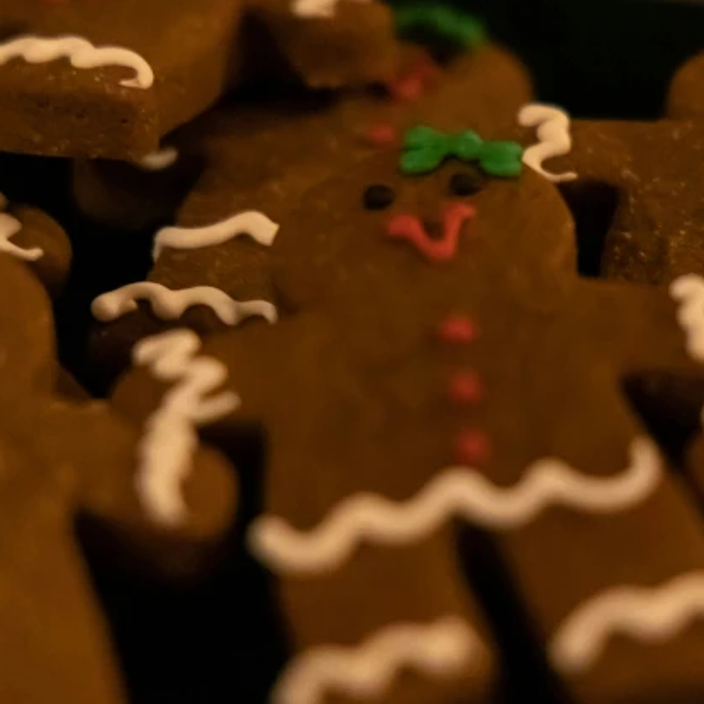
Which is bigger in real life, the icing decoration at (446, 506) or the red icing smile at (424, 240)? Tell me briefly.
Larger one: the icing decoration.
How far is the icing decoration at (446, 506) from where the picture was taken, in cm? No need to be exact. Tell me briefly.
That's 27 cm.
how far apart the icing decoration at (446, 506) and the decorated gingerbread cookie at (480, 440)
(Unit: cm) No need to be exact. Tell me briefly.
That's roughly 1 cm.
